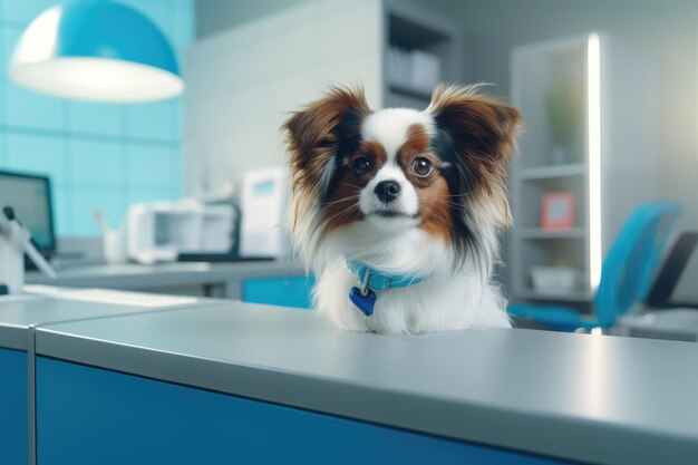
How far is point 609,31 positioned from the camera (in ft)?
11.8

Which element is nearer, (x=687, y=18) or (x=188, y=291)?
(x=188, y=291)

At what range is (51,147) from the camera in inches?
181

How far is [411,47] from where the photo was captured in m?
4.30

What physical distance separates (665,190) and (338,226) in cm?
311

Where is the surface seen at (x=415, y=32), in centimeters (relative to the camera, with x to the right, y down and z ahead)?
(46, -139, 407)

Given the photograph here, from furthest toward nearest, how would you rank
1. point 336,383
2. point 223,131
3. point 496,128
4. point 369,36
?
point 223,131
point 369,36
point 496,128
point 336,383

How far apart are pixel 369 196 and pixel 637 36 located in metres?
3.32

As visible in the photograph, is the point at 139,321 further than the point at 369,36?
No

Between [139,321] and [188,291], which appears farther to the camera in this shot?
[188,291]

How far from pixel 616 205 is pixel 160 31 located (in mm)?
2471

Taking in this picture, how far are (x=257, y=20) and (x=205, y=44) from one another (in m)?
0.45

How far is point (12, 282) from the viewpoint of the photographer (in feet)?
4.47

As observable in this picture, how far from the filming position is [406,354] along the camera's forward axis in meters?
0.67

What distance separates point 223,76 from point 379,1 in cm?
153

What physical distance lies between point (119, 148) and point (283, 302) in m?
2.96

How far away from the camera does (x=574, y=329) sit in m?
2.29

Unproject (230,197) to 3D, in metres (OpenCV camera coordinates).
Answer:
(-0.83, -0.24, 4.06)

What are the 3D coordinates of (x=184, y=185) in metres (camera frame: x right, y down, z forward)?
(-1.37, -0.39, 4.86)

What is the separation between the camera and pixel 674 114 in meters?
3.29

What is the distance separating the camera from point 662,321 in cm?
223

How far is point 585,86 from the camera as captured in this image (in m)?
3.26

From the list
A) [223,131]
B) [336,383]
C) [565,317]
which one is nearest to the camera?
[336,383]
